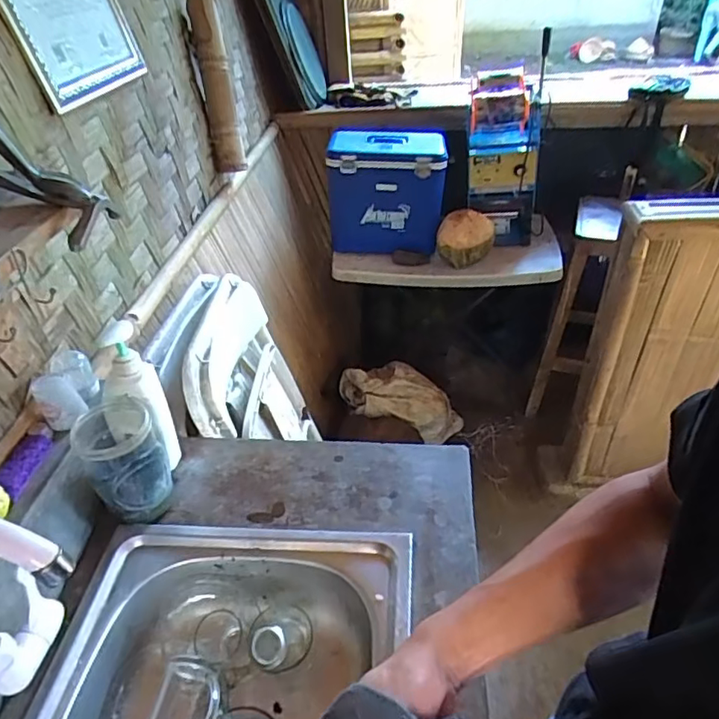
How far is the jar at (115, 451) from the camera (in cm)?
77.4
